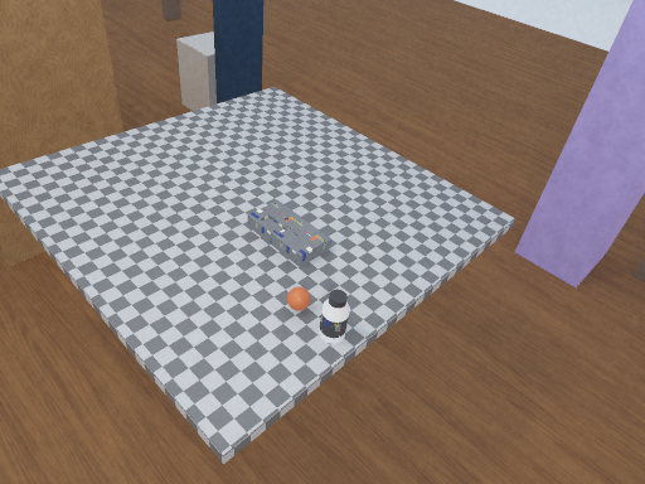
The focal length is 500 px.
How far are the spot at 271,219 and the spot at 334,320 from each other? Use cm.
32.2

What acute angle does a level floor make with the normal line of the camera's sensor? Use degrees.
40

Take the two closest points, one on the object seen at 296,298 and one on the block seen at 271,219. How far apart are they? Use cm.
8.2

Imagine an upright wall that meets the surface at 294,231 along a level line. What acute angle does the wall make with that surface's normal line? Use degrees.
0

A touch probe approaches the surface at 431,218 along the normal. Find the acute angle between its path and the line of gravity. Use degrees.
0

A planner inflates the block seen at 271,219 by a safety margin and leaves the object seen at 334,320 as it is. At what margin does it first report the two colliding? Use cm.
14.8

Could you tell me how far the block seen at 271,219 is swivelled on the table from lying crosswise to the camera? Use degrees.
45

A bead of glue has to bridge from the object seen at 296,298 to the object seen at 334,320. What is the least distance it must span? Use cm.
3.9

